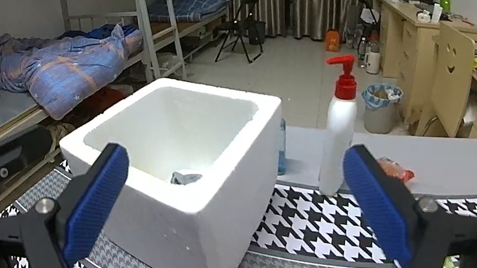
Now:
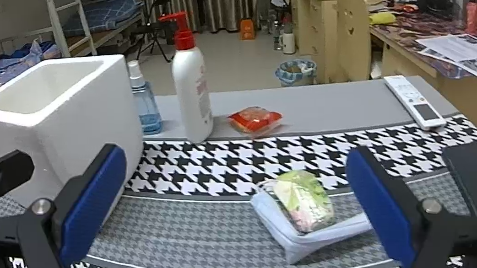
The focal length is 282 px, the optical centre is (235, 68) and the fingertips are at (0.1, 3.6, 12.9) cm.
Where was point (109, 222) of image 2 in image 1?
out of view
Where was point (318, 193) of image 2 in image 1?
out of view
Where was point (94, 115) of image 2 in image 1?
[248, 177]
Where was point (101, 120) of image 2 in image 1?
[250, 177]
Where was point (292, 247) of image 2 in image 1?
out of view
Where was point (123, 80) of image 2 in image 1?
[275, 129]
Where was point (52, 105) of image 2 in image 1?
[214, 180]
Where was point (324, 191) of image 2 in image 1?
[453, 266]
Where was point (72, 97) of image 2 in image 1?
[236, 166]
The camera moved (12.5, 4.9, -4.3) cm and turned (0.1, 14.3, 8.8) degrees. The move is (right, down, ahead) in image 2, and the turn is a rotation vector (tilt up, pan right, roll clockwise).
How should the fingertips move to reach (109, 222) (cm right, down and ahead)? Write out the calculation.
Same point in image 1: out of view, so can't triangulate
Depth ≈ 27.9 cm
Right of the camera ≈ -15.3 cm
Down from the camera ≈ 18.6 cm
From the fingertips = (right, down, depth) - fingertips = (-15.3, 18.6, 27.9) - (0.1, 3.6, 12.9) = (-15.4, 15.0, 15.0) cm
Between the fingers? no
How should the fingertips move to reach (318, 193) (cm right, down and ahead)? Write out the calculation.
Same point in image 1: out of view, so can't triangulate
Depth ≈ 27.3 cm
Right of the camera ≈ 9.0 cm
Down from the camera ≈ 13.5 cm
From the fingertips = (right, down, depth) - fingertips = (9.0, 13.5, 27.3) - (0.1, 3.6, 12.9) = (8.9, 9.9, 14.4) cm
Between the fingers? no
